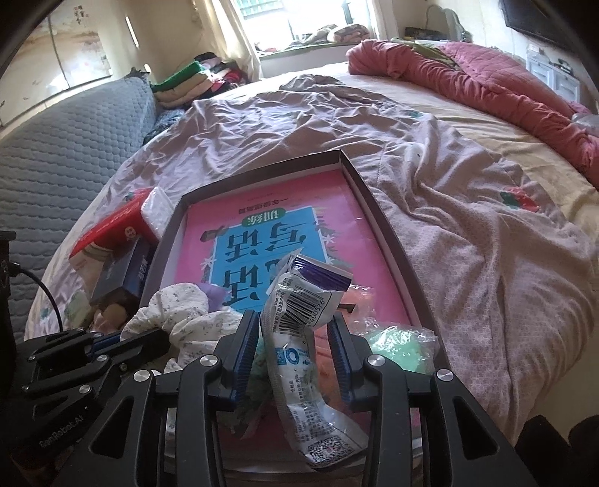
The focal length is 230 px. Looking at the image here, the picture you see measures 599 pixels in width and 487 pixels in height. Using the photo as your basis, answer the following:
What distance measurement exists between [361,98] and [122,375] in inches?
26.73

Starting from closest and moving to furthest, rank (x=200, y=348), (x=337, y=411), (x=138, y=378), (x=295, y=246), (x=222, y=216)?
(x=138, y=378) < (x=337, y=411) < (x=200, y=348) < (x=295, y=246) < (x=222, y=216)

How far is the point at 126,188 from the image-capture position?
514 millimetres

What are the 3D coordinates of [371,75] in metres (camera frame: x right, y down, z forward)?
(0.341, -0.812, 0.763)

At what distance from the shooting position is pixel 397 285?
0.167m

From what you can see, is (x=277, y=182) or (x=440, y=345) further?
(x=277, y=182)

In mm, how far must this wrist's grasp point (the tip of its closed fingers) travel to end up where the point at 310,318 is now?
21

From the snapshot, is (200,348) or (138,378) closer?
(138,378)

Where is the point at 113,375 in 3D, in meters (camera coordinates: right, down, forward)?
(-0.097, 0.064, 0.082)

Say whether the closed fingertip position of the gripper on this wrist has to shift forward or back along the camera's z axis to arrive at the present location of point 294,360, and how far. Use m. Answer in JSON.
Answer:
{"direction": "back", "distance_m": 0.030}

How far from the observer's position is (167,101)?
1.324 meters

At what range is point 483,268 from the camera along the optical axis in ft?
0.480

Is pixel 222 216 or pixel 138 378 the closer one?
pixel 138 378

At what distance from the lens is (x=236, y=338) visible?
0.092 m

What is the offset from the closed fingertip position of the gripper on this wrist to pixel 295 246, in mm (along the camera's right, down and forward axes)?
(-1, -46, 87)

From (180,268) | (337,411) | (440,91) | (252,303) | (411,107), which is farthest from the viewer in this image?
(440,91)

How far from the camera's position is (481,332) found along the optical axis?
121 mm

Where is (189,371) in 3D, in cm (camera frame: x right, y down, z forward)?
(-3.8, 4.1, 6.9)

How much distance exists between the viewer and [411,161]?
24.5 cm

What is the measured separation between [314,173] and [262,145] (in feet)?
0.561

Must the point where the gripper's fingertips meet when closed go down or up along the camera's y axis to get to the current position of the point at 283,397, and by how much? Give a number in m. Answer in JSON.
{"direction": "down", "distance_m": 0.029}

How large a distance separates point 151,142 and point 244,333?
814 mm

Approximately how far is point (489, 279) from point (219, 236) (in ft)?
0.888

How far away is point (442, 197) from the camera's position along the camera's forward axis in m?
0.199

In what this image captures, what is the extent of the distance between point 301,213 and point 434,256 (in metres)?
0.141

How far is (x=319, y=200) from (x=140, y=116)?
1.566m

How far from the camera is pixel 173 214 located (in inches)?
10.26
